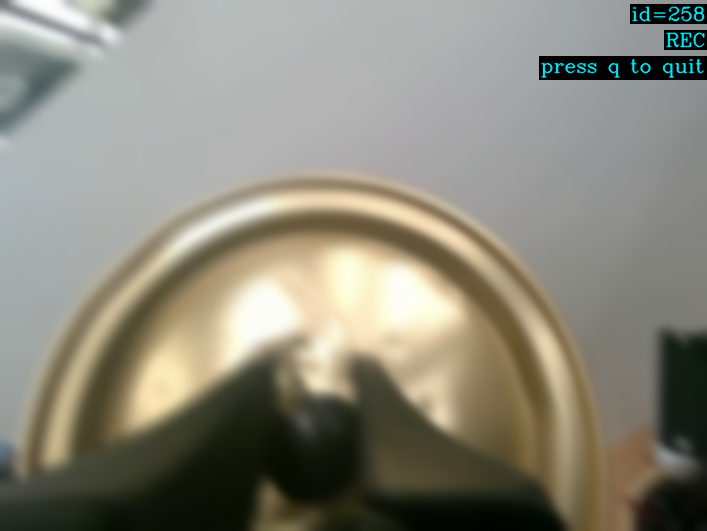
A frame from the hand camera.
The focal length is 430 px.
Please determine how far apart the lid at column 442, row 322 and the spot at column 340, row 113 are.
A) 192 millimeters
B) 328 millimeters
B) 328 millimeters

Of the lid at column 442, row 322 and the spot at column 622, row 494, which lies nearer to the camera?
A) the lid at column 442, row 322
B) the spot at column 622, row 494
A) the lid at column 442, row 322

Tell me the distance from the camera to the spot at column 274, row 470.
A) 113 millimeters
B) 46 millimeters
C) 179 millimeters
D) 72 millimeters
A) 113 millimeters

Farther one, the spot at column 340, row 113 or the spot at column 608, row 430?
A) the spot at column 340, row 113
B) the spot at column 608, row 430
B) the spot at column 608, row 430

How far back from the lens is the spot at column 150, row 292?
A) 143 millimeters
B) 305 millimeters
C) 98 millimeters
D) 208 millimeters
A) 143 millimeters

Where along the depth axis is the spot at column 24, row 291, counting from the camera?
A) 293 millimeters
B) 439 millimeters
B) 439 millimeters

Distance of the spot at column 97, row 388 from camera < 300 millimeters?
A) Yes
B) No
A) Yes

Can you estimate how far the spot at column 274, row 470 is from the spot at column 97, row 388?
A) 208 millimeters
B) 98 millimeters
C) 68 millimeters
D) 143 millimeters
C) 68 millimeters

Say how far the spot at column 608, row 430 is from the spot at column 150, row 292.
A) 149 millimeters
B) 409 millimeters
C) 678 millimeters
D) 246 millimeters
C) 678 millimeters

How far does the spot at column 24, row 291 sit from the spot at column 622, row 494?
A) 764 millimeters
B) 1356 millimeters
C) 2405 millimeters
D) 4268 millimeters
A) 764 millimeters

